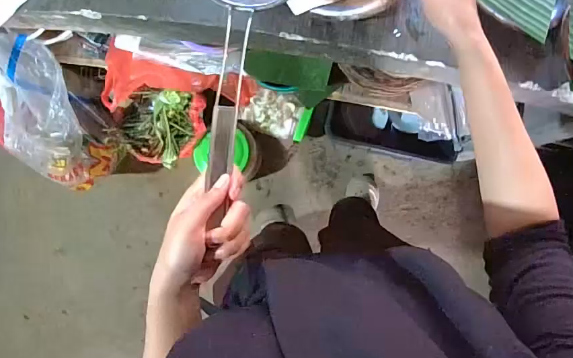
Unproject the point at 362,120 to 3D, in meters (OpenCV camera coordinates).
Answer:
(0.247, -0.189, 1.316)

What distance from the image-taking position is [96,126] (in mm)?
1167

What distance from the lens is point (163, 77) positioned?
3.077 feet

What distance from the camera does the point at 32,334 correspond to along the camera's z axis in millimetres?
1474

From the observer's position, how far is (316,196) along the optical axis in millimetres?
1406

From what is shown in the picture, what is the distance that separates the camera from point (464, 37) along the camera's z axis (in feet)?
1.182

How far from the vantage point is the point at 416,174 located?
1.418 meters

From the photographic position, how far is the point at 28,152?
954 mm

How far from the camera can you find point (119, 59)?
88.5 centimetres

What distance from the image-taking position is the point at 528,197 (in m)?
0.346

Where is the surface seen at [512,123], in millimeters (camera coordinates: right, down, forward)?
(219, -50, 356)

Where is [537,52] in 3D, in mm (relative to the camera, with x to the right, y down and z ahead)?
(336, -161, 458)
